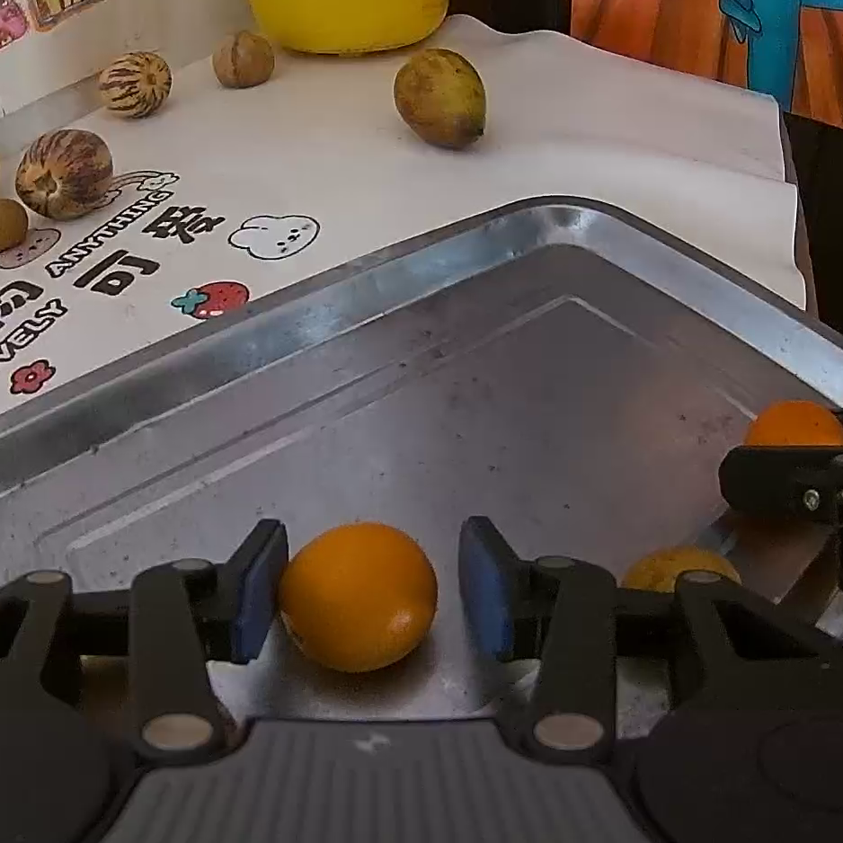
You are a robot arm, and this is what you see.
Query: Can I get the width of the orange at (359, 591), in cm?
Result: roughly 3.3 cm
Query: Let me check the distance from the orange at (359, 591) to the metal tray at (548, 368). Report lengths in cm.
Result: My estimate is 12.3 cm.
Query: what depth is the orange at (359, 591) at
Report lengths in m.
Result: Roughly 0.128 m from the viewpoint.
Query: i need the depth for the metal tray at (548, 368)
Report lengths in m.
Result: Estimated at 0.223 m.
